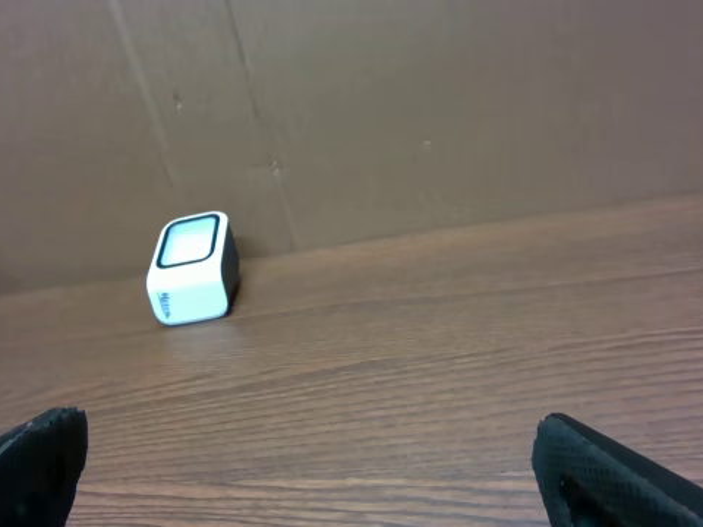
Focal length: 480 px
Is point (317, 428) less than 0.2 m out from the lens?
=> no
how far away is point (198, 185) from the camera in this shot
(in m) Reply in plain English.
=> Measured from the camera, point (198, 185) is 0.630 m away.
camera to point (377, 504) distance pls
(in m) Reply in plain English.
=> The distance from the camera to point (377, 504) is 0.287 m.
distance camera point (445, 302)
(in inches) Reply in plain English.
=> The distance from the camera to point (445, 302) is 18.5 in.
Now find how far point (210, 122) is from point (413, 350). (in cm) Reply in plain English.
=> Taking depth into account, point (413, 350) and point (210, 122) are 38.8 cm apart.
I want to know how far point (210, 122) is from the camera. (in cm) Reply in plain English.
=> Along the camera's viewing axis, point (210, 122) is 59.0 cm out.
